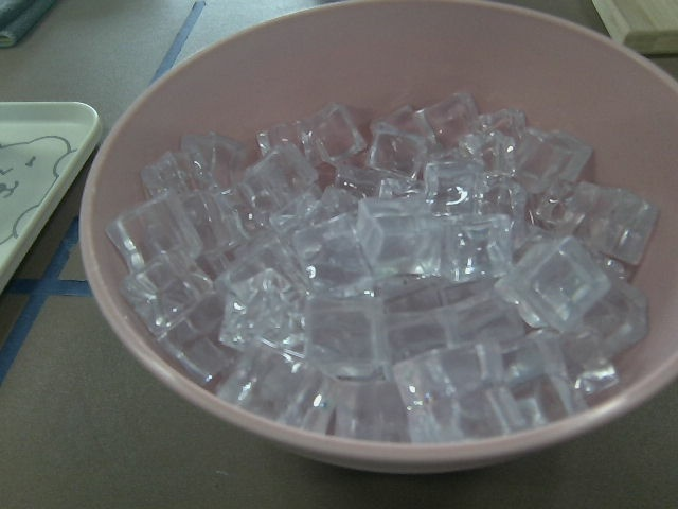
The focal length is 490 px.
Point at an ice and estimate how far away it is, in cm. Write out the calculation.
Location: (344, 329)
Edges: (306, 337), (384, 337)
Size in pixels = 384 - 306 = 78 px
True size: about 2.3 cm
Depth = focal length * true size / size in pixels = 490 * 2.3 / 78 = 14.4 cm
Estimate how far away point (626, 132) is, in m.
0.180
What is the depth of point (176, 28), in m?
0.427
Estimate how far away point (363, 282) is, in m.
0.161
